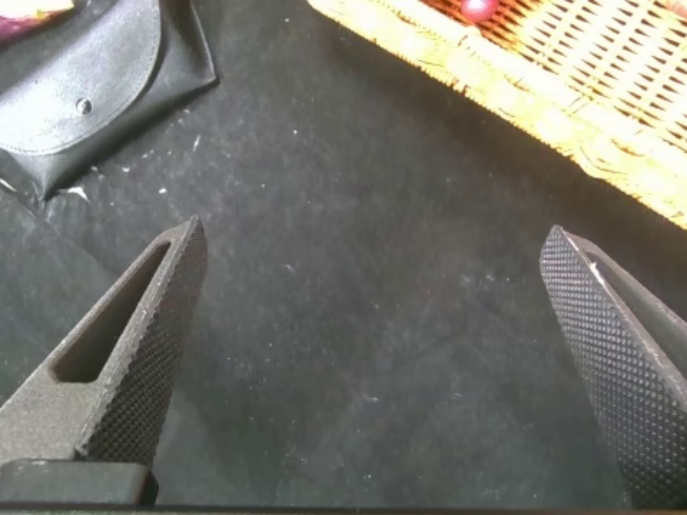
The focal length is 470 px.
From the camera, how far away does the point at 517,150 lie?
0.260 metres

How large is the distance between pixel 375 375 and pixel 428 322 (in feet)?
0.148

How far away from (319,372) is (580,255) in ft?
0.674

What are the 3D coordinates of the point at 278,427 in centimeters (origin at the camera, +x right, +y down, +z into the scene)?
(-4.1, 10.7, 29.2)

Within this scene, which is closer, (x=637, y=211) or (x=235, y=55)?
(x=637, y=211)

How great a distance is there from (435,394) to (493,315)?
0.183ft

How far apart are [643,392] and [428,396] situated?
19.7cm

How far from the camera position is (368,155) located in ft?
0.925

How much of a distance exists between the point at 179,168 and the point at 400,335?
0.184 metres

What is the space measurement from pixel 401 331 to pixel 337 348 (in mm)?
41

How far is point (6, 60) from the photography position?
0.355 meters

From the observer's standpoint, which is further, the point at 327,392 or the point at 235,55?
the point at 235,55

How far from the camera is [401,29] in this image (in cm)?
24.2

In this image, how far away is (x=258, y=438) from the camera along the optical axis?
295mm

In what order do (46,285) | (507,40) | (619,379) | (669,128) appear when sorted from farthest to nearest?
1. (46,285)
2. (507,40)
3. (669,128)
4. (619,379)

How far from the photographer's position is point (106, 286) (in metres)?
0.326

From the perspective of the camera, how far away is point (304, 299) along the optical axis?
0.952ft

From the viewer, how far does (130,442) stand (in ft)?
0.269

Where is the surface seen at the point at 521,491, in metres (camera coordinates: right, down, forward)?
(0.098, 0.129, 0.254)

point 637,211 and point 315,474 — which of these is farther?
point 315,474

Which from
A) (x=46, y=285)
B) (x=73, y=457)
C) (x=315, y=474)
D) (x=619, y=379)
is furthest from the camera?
(x=46, y=285)

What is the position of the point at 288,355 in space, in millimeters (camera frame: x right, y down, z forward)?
(-35, 62, 292)

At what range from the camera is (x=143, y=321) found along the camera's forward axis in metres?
0.092
